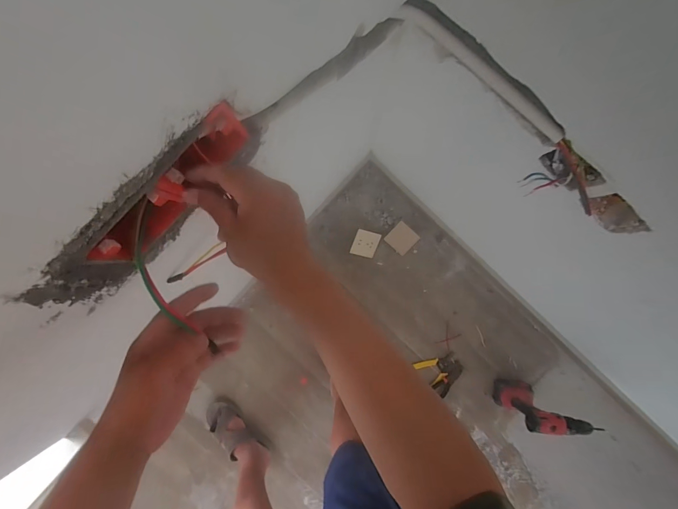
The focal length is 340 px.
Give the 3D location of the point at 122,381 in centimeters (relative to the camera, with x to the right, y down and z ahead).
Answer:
(-18.4, 10.8, 28.9)

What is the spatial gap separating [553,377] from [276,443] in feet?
3.104

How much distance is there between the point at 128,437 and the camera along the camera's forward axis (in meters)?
0.285

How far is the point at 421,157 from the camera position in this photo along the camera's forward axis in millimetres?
1141

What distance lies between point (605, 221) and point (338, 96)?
686 millimetres

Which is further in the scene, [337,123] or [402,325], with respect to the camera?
[402,325]

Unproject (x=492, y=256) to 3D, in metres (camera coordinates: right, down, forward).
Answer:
(0.500, 0.006, 1.093)

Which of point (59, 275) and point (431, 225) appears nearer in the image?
point (59, 275)

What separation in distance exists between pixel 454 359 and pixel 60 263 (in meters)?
1.098

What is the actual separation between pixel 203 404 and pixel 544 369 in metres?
1.133

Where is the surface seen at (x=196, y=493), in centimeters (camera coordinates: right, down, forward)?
(-47.9, 80.3, 113.5)

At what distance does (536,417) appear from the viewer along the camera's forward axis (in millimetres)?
865

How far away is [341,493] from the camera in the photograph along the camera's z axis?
0.594 m

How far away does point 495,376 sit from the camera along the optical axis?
42.96 inches

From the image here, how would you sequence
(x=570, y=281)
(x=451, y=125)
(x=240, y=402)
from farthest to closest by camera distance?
(x=240, y=402) > (x=451, y=125) > (x=570, y=281)

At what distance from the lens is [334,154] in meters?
1.003

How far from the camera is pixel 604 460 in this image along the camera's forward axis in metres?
1.102

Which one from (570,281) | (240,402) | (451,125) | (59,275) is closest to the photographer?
(59,275)

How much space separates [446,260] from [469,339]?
0.886 feet

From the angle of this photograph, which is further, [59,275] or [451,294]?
[451,294]

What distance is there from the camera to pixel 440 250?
3.622 feet

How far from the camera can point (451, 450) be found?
268 millimetres

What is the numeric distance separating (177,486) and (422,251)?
114.1 centimetres
